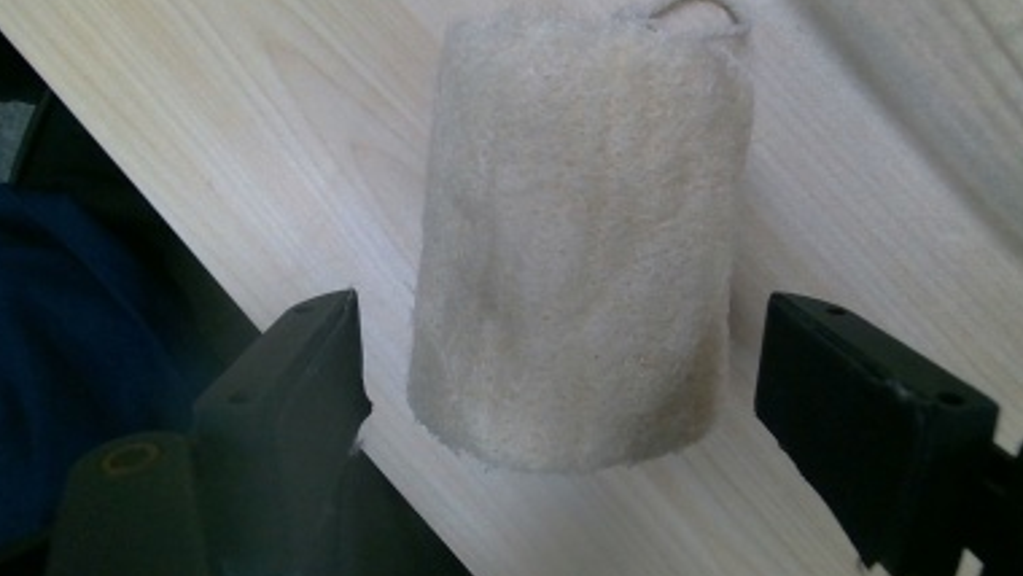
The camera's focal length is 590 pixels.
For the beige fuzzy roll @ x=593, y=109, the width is 0.06 meters.
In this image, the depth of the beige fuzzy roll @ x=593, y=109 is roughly 0.09 meters.
